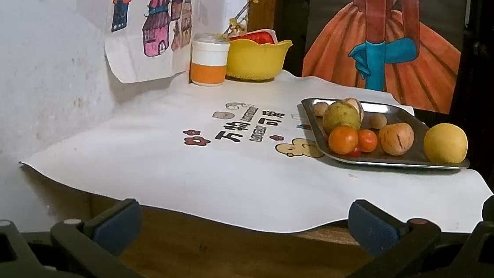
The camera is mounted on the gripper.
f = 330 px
1. In a selfie-style mirrored version of this photo, is the white cloth at (138, 156) on the left side?
no
2. Between the claim that the yellow fruit at (444, 140) is further left than the small orange fruit at (342, 140) and the claim that the small orange fruit at (342, 140) is further left than the yellow fruit at (444, 140), which is mistaken, the first claim or the second claim?
the first claim
3. Putting the yellow fruit at (444, 140) into the spot the small orange fruit at (342, 140) currently occupies means moving it which way in the image, left or right?
left
4. To fix the centring error on the white cloth at (138, 156), should the camera be rotated left or right?
left
